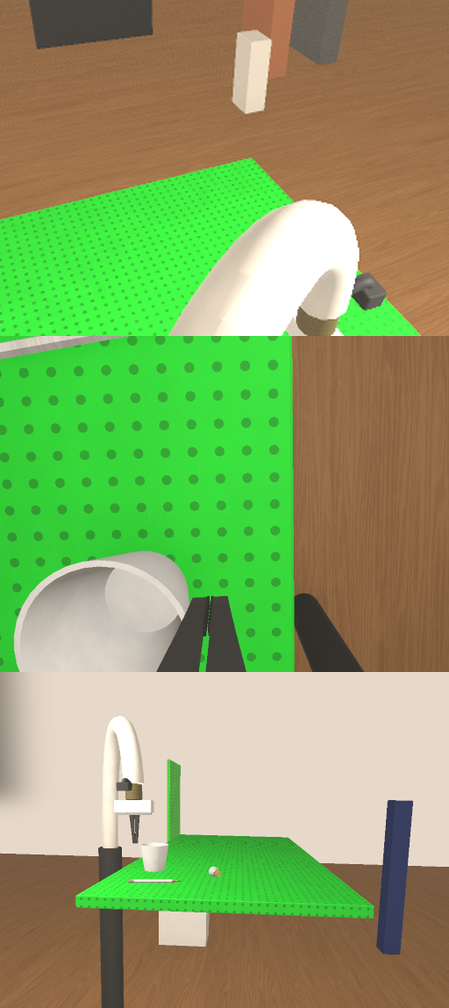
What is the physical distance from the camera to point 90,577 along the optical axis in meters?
0.208

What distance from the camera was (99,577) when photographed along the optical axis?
224 mm

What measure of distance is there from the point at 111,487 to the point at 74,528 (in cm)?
3.9

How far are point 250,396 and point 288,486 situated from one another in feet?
0.210

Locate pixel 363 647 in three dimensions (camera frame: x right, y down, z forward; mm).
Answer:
(407, 420, 1005)

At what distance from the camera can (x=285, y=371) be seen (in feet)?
0.748

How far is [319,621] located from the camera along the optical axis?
31.60 inches

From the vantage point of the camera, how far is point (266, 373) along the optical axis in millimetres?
229

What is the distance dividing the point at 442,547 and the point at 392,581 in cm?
16.5

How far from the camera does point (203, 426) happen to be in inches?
9.16

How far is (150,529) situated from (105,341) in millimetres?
126

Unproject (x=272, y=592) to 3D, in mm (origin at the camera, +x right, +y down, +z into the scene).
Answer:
(33, 62, 241)

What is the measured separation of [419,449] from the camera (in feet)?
3.128

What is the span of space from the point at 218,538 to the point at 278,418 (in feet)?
0.294

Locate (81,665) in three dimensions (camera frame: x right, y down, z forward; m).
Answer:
(-0.081, 0.091, 0.197)

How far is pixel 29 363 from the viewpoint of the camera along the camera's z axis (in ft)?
0.763

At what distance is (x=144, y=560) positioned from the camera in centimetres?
19.0

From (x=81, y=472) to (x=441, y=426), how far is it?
1005 mm
